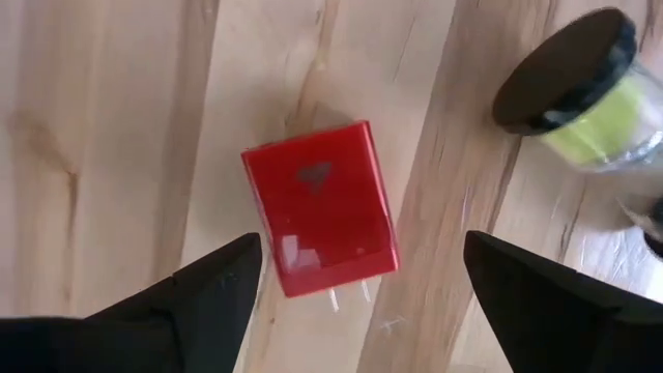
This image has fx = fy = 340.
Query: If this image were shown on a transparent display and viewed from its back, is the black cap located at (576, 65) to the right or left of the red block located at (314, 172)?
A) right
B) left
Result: B) left
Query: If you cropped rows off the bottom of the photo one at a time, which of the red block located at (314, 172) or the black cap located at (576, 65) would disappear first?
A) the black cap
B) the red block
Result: B) the red block
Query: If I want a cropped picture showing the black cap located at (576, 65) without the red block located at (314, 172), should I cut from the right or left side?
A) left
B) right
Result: A) left
